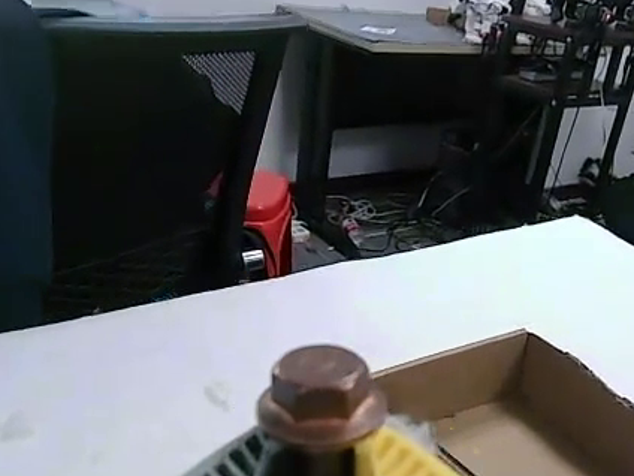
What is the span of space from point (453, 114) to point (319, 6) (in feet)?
2.004

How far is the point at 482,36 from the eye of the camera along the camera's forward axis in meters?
2.182

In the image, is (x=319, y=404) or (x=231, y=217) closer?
(x=319, y=404)

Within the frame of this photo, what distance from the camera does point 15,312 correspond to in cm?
50.4

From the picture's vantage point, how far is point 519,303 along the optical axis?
554 millimetres

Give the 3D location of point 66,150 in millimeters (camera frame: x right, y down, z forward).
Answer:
(-206, -71, 580)

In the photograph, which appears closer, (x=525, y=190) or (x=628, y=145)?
(x=525, y=190)

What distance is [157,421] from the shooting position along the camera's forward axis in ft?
1.294

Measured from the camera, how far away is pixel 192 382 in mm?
430

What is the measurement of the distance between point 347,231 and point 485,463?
1.803 m

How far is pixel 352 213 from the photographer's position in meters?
2.327

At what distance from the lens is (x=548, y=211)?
2.451 meters

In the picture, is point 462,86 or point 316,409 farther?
point 462,86

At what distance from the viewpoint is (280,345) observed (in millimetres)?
474

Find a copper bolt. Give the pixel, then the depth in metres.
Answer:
(322, 394), 0.105 metres

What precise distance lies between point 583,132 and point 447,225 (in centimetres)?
61.0

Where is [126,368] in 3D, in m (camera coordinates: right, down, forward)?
(-0.123, 0.085, 0.439)

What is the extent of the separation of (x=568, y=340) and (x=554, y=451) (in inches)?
5.37
